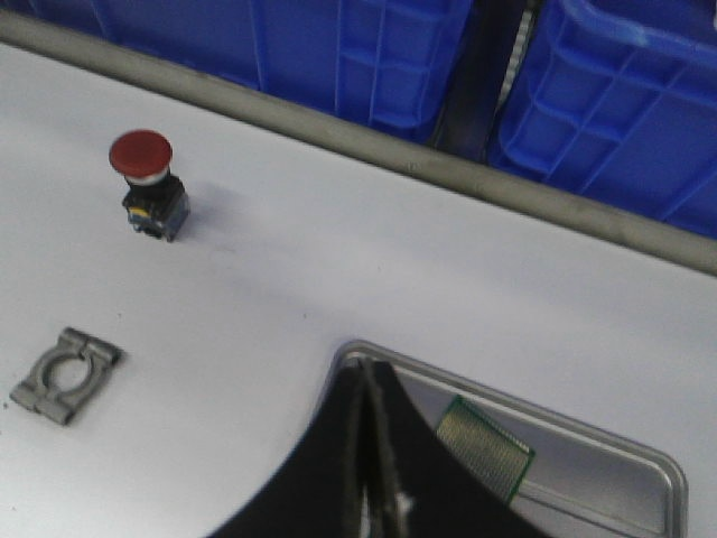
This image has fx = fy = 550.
Between pixel (x=283, y=367) and pixel (x=612, y=242), the one that comes first in depth is pixel (x=283, y=367).
Measured in 3D, the distance from pixel (x=635, y=120) to pixel (x=452, y=469) is 13.7 in.
Pixel (x=58, y=479) and pixel (x=650, y=506) are 14.0 in apart.
The estimated distance from pixel (x=612, y=242) to pixel (x=36, y=507) is 17.5 in.
Pixel (x=452, y=469) is at a depth of 3.0 in.
